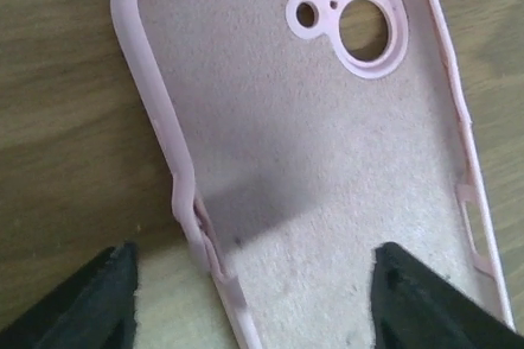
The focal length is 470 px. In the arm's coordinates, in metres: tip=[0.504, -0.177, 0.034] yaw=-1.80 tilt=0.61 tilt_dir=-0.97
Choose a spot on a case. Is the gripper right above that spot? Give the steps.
Case: at (311, 154)
Spot straight below the gripper: (227, 254)
Offset right in the picture ≈ 0.023 m
Offset up in the picture ≈ 0.022 m
Picture right, in the arm's axes = (cos(yaw), sin(yaw)) = (cos(-1.80), sin(-1.80)) = (-0.227, -0.974)
Picture up, in the arm's axes = (-sin(yaw), cos(yaw)) = (0.974, -0.227)
Move = offset right · picture right + offset up · picture up = 0.023 · (-0.227, -0.974) + 0.022 · (0.974, -0.227) = (0.016, -0.027) m
Target = tip + move = (0.504, -0.177) + (0.016, -0.027) = (0.520, -0.204) m
Distance to move = √(0.016² + (-0.027)²) = 0.031 m
Lined up (within 0.02 m)? 0.031 ≥ 0.02, so no
